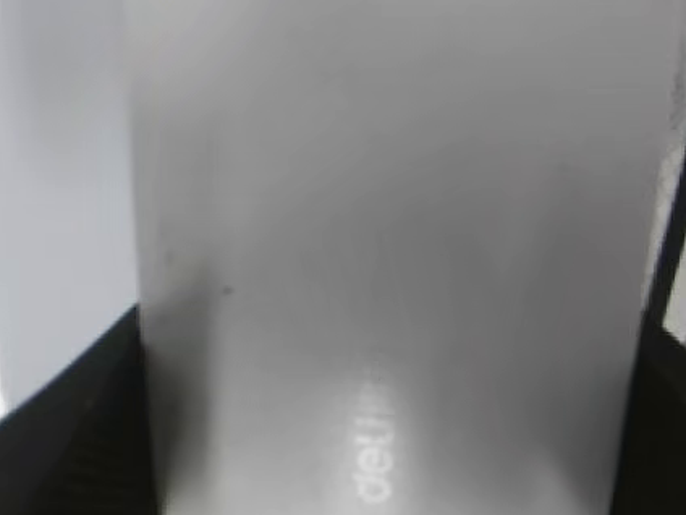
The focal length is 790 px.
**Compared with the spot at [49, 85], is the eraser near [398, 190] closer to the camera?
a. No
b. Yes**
b

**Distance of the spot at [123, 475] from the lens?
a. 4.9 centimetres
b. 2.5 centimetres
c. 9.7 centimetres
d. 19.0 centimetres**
c

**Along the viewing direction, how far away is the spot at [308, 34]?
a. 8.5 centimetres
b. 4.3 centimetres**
a

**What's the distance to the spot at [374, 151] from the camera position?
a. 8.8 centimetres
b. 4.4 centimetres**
a

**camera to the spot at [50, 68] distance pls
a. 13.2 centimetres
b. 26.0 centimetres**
a

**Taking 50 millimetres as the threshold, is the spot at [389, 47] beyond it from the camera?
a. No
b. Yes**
b

